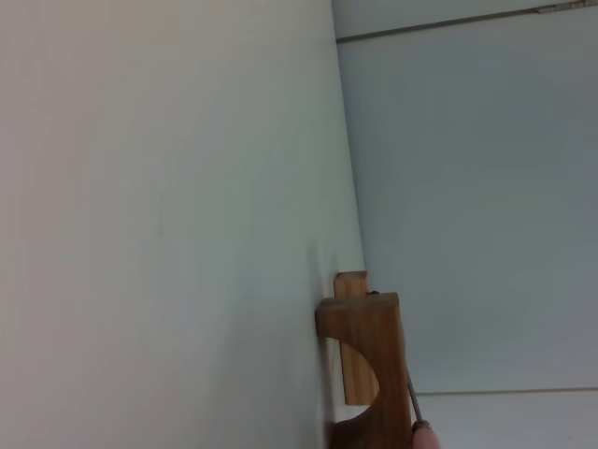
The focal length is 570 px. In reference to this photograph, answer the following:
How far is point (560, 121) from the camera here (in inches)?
18.38

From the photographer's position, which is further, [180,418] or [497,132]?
[497,132]

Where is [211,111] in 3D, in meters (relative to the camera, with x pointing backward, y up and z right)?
(-0.102, 0.021, -0.014)

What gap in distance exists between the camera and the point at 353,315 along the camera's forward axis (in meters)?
0.19

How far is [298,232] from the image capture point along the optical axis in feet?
0.59

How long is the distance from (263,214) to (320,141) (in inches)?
5.83

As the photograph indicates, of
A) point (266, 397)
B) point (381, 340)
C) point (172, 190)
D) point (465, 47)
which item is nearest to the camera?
point (172, 190)

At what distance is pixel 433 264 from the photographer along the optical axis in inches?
21.61

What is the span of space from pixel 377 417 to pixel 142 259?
0.472 feet

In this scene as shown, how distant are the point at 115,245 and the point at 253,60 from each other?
88 millimetres

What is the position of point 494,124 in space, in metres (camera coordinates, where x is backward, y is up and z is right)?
(-0.476, 0.085, 0.167)

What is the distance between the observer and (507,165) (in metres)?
0.49

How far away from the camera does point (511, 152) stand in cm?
48.5

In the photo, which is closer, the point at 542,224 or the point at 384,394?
the point at 384,394

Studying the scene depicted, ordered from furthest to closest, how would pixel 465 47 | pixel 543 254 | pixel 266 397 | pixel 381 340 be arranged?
pixel 543 254 → pixel 465 47 → pixel 381 340 → pixel 266 397

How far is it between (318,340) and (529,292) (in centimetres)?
41.1

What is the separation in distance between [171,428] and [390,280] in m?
0.51

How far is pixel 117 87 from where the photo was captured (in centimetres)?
6.8

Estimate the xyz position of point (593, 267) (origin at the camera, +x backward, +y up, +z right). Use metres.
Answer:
(-0.524, -0.036, 0.274)

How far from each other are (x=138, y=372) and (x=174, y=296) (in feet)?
0.04

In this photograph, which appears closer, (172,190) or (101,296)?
(101,296)

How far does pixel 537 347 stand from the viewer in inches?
22.65

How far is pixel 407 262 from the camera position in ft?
1.81
